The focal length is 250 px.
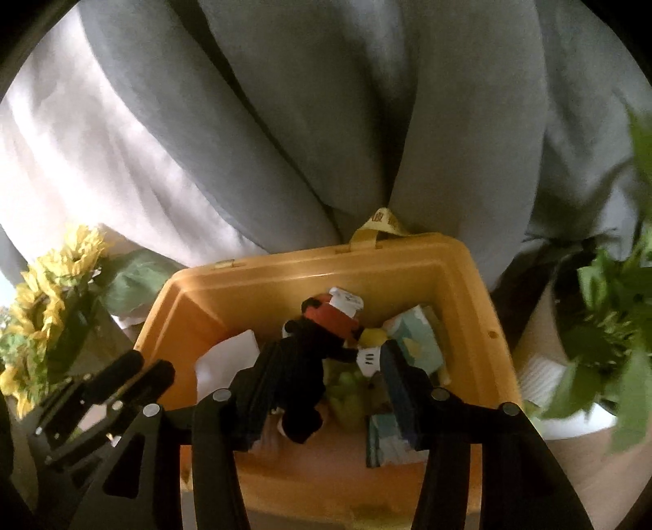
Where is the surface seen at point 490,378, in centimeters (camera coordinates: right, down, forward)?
(9.0, 5.5, 11.1)

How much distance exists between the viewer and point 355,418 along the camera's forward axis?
0.202 m

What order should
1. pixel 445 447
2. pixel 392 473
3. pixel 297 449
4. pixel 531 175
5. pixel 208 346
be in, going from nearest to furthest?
pixel 445 447
pixel 531 175
pixel 392 473
pixel 297 449
pixel 208 346

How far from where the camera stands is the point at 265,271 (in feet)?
0.704

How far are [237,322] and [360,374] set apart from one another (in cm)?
14.5

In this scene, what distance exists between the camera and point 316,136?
146mm

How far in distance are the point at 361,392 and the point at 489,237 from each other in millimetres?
172

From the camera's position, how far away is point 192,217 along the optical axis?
252 millimetres

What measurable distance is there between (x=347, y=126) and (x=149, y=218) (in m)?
0.212

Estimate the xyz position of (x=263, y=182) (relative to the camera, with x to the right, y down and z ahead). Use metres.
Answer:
(-0.047, -0.070, 0.167)

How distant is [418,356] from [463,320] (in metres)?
0.049

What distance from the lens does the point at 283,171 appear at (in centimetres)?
16.5

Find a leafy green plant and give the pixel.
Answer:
(611,326)

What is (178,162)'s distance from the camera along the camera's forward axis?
150 millimetres

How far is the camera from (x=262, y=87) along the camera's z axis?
11.4 cm

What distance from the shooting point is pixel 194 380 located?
22.3cm

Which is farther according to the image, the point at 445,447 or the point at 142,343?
the point at 142,343

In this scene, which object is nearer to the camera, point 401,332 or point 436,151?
point 436,151
